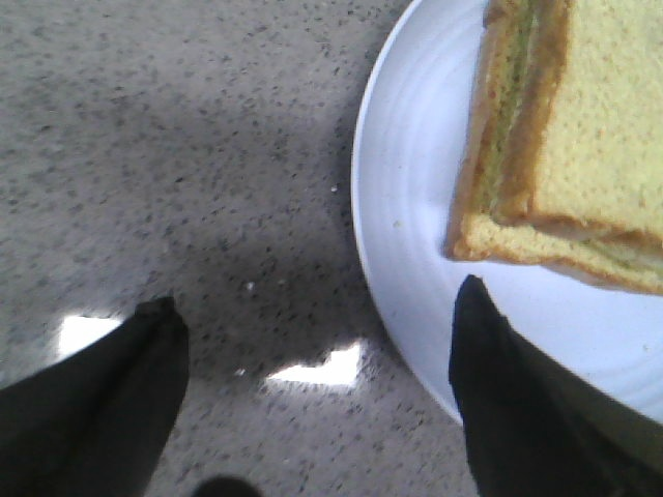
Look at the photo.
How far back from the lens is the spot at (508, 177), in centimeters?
17.7
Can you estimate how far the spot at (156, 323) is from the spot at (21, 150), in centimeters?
15.1
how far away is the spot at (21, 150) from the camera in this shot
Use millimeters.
205
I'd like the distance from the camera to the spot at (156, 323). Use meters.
0.095
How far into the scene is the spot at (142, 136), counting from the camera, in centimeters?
21.4
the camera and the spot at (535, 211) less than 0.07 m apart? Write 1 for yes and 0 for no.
0
